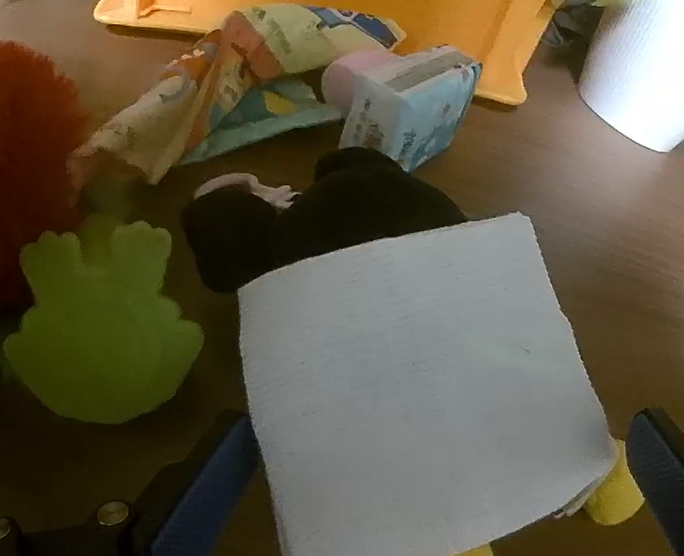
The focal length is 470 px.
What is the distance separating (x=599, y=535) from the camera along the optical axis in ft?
0.408

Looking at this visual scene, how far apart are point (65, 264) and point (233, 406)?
0.063 metres

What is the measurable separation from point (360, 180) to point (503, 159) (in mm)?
145

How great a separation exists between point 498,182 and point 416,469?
17.6 centimetres

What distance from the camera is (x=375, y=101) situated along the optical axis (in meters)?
0.172

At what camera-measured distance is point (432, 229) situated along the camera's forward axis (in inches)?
4.93

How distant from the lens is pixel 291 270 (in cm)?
11.7

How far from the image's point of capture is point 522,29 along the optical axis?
23.8 cm

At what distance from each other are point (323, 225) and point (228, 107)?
10.4 centimetres

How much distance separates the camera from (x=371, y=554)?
90 mm

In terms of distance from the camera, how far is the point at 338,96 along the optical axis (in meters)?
0.220

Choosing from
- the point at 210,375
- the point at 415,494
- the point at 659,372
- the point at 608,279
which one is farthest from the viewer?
the point at 608,279

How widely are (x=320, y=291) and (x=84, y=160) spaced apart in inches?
3.03

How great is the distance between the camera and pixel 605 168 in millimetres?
273

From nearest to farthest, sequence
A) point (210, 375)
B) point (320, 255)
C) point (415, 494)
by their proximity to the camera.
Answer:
point (415, 494) → point (320, 255) → point (210, 375)

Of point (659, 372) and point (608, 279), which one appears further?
point (608, 279)

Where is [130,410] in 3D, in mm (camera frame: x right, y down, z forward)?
(-58, 34, 115)

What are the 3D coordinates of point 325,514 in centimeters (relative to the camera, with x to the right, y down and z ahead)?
(-0.6, 5.1, 9.4)

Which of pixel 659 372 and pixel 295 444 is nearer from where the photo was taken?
pixel 295 444

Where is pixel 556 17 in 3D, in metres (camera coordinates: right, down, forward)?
(0.205, -0.269, 0.393)

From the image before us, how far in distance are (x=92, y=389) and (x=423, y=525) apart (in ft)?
0.286

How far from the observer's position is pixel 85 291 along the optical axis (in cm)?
10.8

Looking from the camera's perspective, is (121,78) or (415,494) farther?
(121,78)
